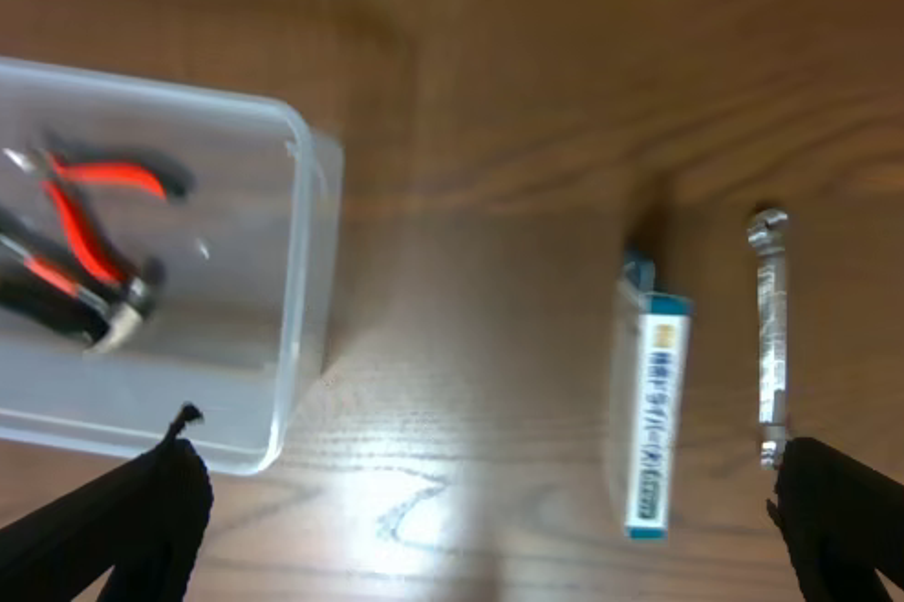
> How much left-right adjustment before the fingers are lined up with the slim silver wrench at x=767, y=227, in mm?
168 mm to the right
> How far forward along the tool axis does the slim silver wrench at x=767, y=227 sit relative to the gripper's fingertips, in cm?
26.5 cm
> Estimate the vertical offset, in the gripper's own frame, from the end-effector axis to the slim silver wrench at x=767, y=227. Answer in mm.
54 mm down
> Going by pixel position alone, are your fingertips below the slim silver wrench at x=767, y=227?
yes
